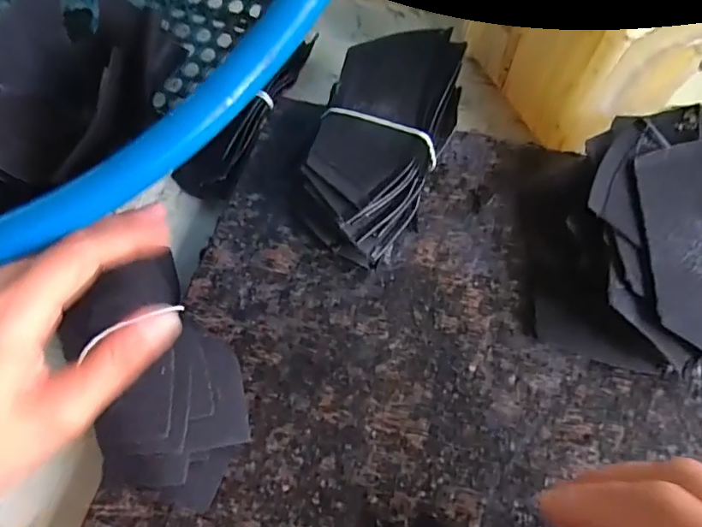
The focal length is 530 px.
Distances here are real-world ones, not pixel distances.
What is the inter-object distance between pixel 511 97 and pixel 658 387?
214 mm

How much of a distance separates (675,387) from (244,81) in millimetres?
266

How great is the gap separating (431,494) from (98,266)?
7.52 inches

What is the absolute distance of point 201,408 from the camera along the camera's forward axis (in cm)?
27.2

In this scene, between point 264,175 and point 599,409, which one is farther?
point 264,175

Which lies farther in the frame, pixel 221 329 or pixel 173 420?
pixel 221 329

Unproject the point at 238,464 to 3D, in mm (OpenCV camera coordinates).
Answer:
(-58, 104, 272)

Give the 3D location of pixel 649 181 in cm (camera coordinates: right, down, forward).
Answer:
(16.5, -4.5, 29.2)

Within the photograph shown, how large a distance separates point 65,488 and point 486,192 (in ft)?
0.986

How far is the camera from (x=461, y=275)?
12.26 inches

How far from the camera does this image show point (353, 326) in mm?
301

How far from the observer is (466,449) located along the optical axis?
27.0cm

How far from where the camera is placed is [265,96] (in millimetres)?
362

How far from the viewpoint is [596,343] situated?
0.286 meters

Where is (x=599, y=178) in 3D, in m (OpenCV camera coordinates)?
(0.139, -0.048, 0.295)

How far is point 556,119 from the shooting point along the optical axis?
0.340m

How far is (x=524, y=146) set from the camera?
13.72 inches

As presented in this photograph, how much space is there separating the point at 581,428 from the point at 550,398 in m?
0.021

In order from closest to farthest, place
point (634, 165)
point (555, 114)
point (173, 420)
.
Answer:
point (173, 420) → point (634, 165) → point (555, 114)

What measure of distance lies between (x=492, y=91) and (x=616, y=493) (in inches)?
11.98

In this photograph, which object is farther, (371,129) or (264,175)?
(264,175)

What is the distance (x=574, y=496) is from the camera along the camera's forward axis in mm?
189

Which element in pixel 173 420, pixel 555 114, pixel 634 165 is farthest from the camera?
pixel 555 114
